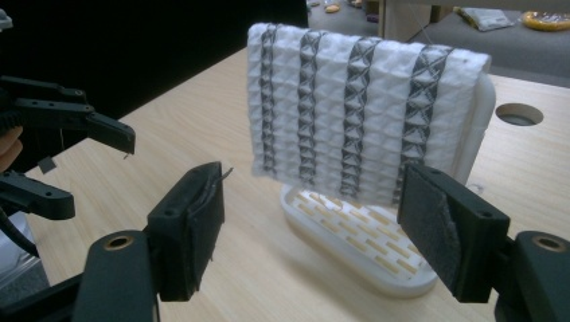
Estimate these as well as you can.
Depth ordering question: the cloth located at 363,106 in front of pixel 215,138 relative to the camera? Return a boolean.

True

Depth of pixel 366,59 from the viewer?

~14.7 centimetres.

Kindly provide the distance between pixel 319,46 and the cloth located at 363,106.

~4.2 centimetres.

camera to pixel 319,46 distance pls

~16.3 centimetres.

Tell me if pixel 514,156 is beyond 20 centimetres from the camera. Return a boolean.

True

